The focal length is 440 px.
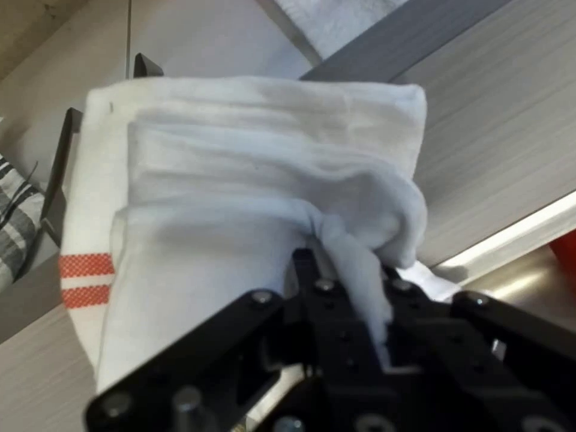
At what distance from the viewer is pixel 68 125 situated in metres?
0.346

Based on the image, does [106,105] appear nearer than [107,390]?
No

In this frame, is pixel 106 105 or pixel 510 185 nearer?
pixel 106 105

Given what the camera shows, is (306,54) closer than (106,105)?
No

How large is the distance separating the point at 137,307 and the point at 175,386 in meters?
0.078

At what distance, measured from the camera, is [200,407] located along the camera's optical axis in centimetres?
8.6

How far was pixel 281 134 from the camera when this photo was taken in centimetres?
16.1

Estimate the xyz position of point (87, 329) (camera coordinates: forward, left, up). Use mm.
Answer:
(169, 80, -45)

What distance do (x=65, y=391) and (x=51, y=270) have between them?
0.236 feet

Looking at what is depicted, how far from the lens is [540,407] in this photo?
3.16 inches

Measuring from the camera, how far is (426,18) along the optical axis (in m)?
0.164

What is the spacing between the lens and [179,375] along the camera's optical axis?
92 mm

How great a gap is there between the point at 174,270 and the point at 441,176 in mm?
118

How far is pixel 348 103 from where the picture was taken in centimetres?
15.5

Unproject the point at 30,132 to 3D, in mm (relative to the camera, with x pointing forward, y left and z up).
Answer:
(494, 302, 98)

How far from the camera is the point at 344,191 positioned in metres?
0.160

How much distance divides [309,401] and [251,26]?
311mm
